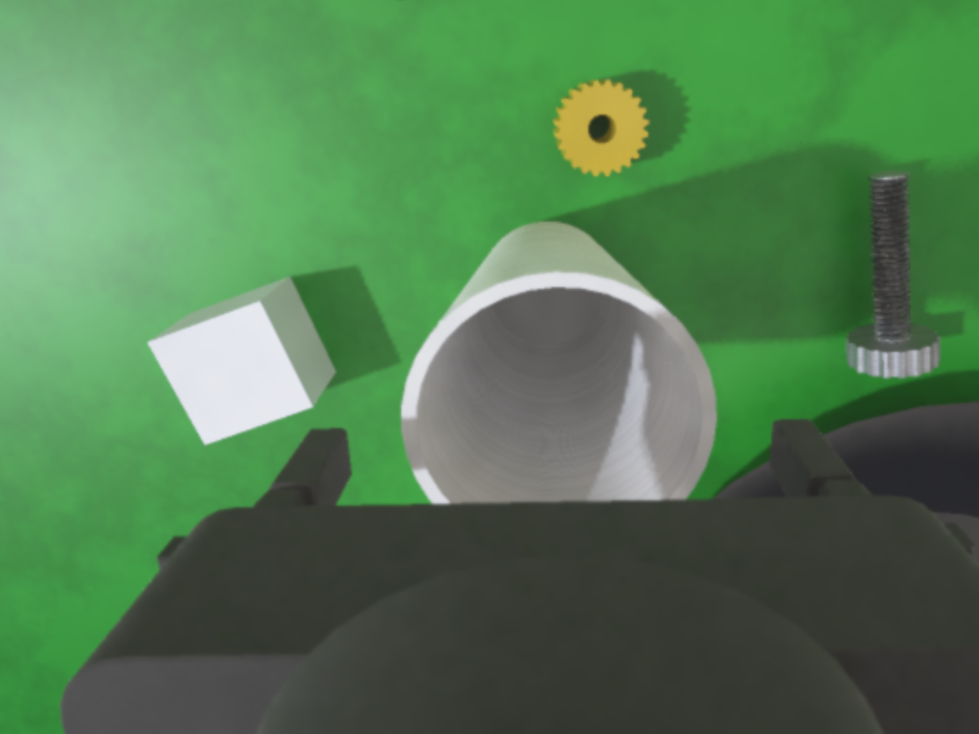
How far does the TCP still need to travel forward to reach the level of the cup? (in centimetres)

7.5 cm

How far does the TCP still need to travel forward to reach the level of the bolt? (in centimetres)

9.1 cm

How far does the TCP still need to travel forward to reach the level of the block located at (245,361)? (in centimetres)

7.5 cm

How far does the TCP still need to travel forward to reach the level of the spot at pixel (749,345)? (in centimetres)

11.0 cm

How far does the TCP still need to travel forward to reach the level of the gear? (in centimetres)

8.8 cm

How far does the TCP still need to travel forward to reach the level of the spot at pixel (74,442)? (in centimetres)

10.3 cm

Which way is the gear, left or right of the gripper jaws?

Right

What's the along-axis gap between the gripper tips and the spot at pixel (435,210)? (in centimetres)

10.6 cm

